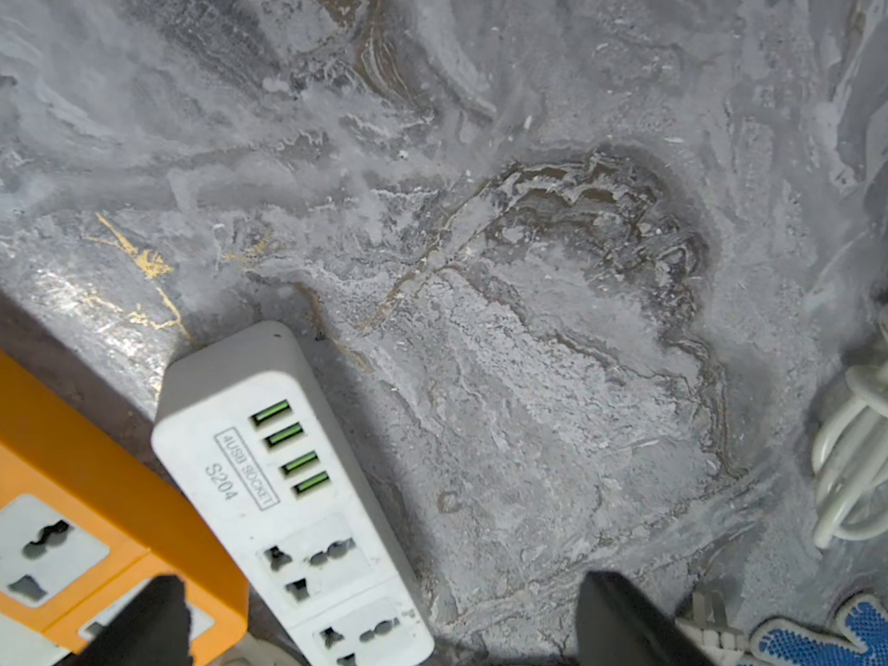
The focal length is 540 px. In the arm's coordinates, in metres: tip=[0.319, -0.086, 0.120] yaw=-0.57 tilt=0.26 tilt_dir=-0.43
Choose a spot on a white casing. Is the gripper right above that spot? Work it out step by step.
White casing: pixel (345, 595)
Spot straight below the gripper: (309, 321)
Error right in the image ≈ 0.004 m
Error up in the image ≈ -0.102 m
Image right, in the arm's axes = (cos(yaw), sin(yaw)) = (cos(-0.57), sin(-0.57)) = (0.842, -0.540)
Image up, in the arm's axes = (-sin(yaw), cos(yaw)) = (0.540, 0.842)
Move = error right * image right + error up * image up = 0.004 * (0.842, -0.540) + (-0.102) * (0.540, 0.842) = (-0.052, -0.088) m
Goal = tip + move = (0.319, -0.086) + (-0.052, -0.088) = (0.267, -0.174) m
Length of the move = sqrt((-0.052)^2 + (-0.088)^2) = 0.102 m
Lined up (within 0.02 m)? 0.102 >= 0.02, so no
